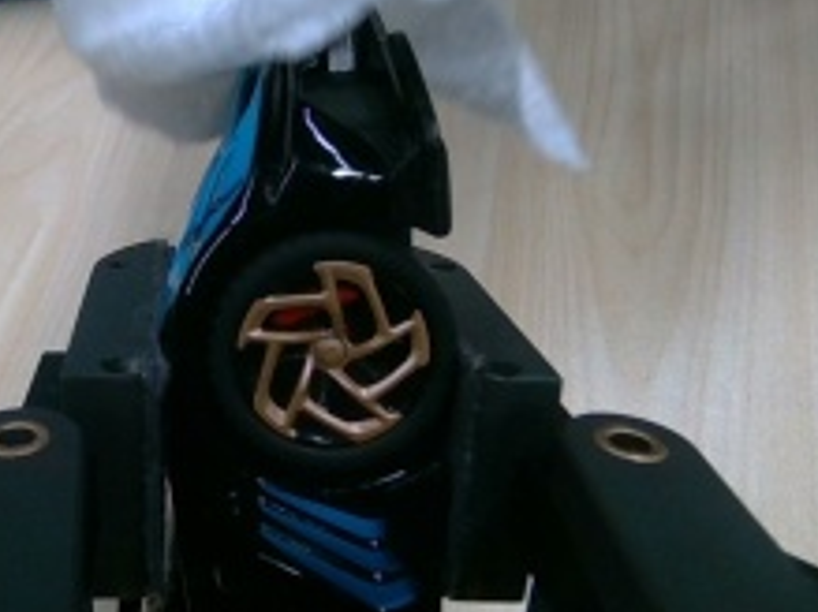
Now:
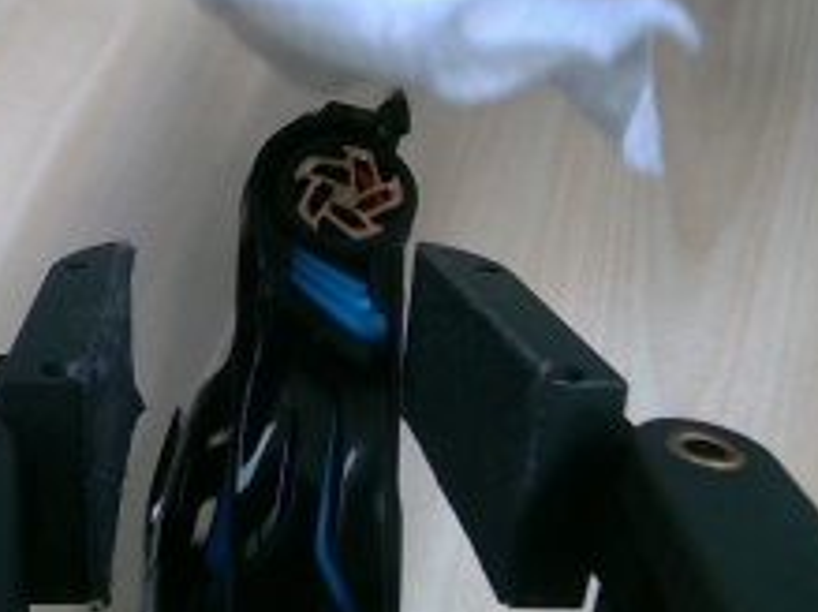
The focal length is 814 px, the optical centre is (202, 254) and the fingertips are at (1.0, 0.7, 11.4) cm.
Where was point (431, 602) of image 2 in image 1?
out of view
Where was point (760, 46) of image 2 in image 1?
[686, 89]
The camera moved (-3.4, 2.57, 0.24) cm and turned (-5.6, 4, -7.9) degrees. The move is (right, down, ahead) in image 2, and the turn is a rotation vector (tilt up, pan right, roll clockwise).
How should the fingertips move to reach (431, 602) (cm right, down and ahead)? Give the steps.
In image 1: out of view, so can't triangulate
Depth by eye ≈ 15.5 cm
Right of the camera = (x - centre x) × depth / focal length = (431 - 202) × 15.5 / 814 = 4.4 cm
Down from the camera = (y - centre y) × depth / focal length = (602 - 254) × 15.5 / 814 = 6.6 cm
Offset = (right, down, depth) - fingertips = (4.4, 6.6, 15.5) - (1.0, 0.7, 11.4) = (3.4, 5.9, 4.1) cm
Between the fingers? no
